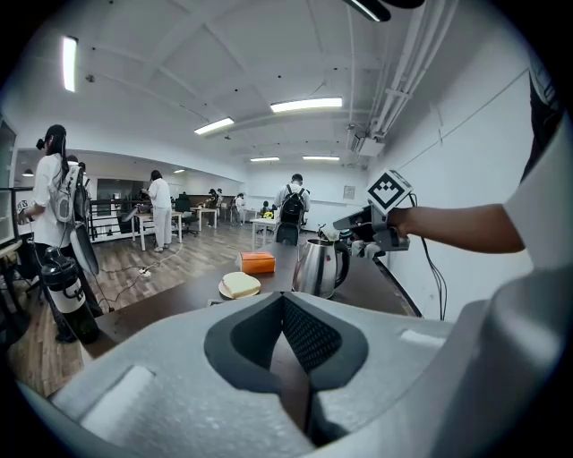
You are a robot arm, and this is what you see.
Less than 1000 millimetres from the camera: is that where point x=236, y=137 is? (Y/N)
N
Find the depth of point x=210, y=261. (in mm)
2048 millimetres
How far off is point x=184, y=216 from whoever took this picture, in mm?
2971 millimetres
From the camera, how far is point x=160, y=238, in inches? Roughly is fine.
78 inches
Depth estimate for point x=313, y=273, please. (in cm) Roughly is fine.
40 centimetres
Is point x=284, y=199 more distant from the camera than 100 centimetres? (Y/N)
Y
